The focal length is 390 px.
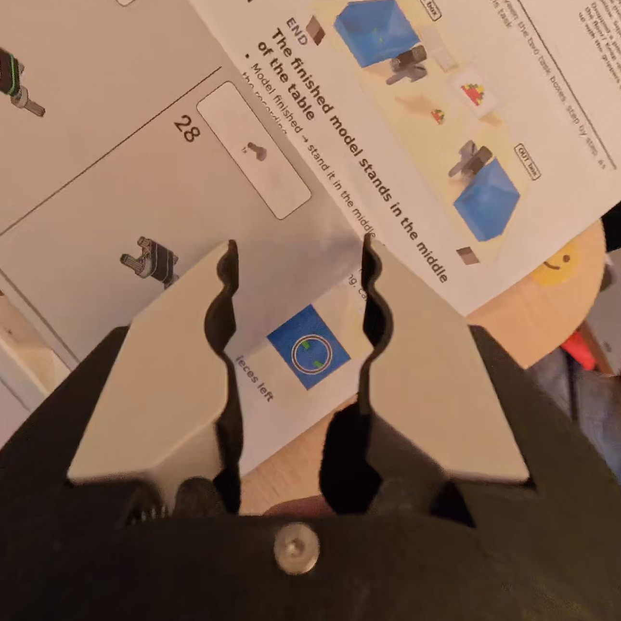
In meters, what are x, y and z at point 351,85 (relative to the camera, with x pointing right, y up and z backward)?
(0.016, 0.089, -0.145)

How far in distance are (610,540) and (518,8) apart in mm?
186

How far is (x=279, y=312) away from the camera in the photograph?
0.523 feet

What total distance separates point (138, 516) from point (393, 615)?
38mm

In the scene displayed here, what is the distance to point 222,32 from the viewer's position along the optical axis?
0.135m

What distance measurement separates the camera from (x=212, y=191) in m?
0.147

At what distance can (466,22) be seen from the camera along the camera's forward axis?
0.147 m

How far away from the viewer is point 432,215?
0.515ft

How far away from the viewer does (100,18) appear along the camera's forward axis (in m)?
0.129

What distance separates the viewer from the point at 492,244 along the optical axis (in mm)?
161

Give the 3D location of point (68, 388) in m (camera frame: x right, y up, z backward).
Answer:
(-0.047, -0.014, -0.076)

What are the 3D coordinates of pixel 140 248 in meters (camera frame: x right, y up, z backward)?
(-0.067, 0.026, -0.148)

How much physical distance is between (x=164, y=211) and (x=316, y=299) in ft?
0.228

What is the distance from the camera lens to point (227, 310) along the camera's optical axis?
4.15 inches

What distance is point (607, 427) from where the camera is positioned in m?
2.871

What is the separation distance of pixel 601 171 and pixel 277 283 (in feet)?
0.478
